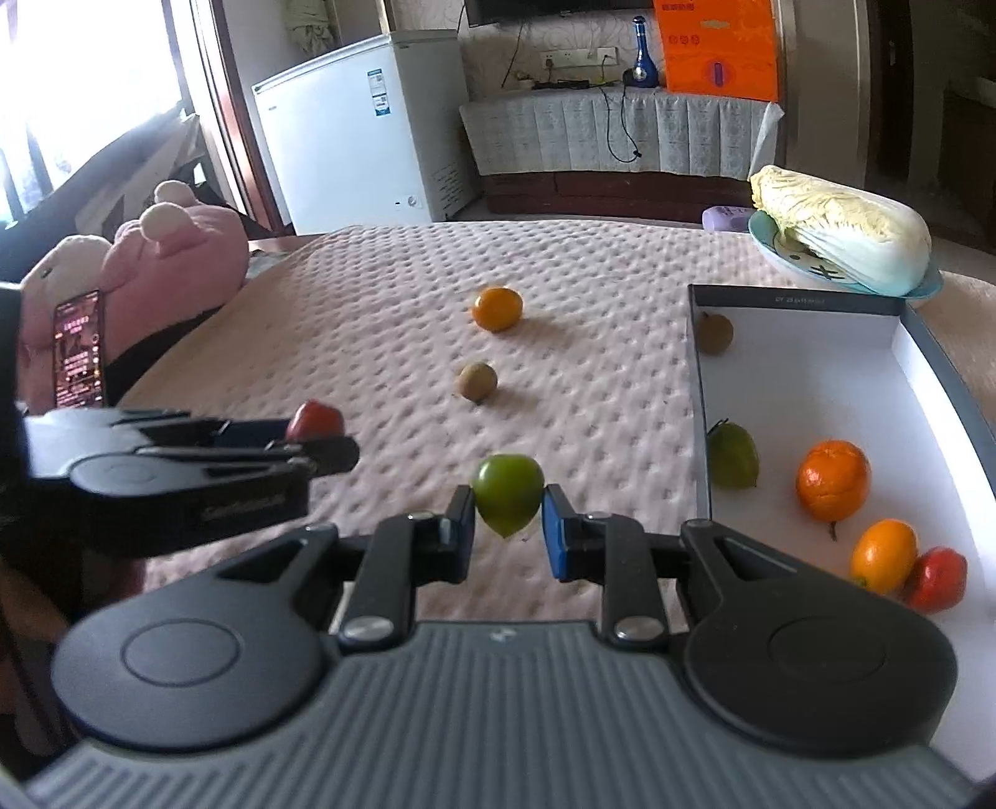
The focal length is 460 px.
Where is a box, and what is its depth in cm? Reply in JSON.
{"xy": [810, 386], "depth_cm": 24.5}
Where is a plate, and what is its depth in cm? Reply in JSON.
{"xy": [769, 246], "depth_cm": 33.9}
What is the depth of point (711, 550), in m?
0.077
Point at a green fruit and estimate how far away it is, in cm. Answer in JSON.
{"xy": [508, 492], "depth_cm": 14.3}
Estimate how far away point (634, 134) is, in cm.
143.9
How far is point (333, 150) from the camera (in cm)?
169.2
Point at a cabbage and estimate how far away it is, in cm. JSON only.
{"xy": [841, 240], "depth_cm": 30.4}
